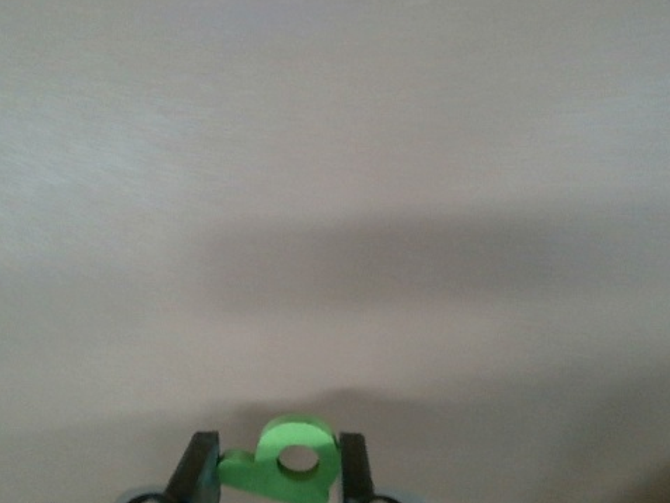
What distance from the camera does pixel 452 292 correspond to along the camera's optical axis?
190 mm

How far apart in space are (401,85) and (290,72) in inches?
1.46

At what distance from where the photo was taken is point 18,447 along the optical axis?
18.9cm

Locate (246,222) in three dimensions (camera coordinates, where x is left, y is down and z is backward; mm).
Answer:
(30, -10, -185)

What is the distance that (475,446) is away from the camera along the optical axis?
19.5cm

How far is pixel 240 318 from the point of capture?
18.8 cm

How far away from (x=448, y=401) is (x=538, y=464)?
41 mm

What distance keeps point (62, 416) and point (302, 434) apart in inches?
3.96

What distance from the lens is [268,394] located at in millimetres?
191

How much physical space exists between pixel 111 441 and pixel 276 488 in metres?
0.079

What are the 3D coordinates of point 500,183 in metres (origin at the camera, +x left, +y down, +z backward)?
(-0.056, -0.023, -0.187)

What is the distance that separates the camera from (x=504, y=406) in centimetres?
19.4

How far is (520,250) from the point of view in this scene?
190 mm

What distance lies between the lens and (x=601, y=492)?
0.648 ft

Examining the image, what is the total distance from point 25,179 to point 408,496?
174 millimetres

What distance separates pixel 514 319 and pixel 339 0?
12.3cm

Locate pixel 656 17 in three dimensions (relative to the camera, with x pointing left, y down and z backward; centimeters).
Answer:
(-10.7, -7.8, -18.5)

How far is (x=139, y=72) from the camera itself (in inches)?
7.07
